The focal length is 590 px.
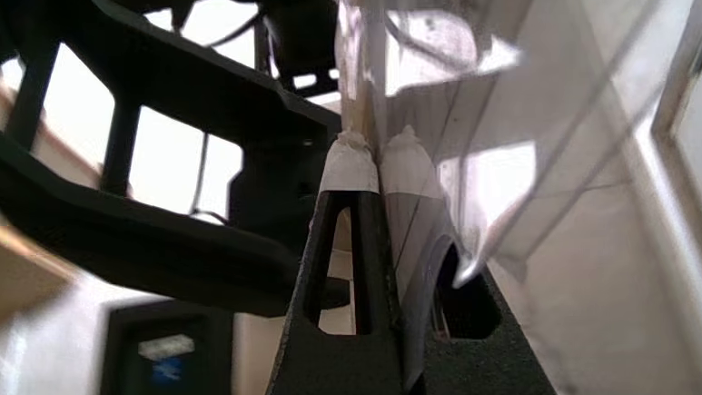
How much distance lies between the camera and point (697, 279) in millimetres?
1108

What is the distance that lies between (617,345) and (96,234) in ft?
4.215

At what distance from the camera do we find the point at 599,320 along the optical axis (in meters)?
1.290

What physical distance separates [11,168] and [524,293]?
1311 mm

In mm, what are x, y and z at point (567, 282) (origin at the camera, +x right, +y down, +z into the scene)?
(484, 191, 1341)

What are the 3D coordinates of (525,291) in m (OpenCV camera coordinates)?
(0.395, 0.214, 1.356)

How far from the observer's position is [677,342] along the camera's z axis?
4.030ft

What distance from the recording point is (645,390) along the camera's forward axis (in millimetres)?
1207

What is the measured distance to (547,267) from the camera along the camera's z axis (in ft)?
4.486

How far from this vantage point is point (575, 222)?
1397mm

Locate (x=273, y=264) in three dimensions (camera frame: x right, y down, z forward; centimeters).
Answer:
(-2.9, 2.5, 22.0)

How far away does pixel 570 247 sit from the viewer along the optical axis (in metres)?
1.376

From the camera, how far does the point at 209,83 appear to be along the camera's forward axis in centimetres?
24.5

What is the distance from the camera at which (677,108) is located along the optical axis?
1071 millimetres
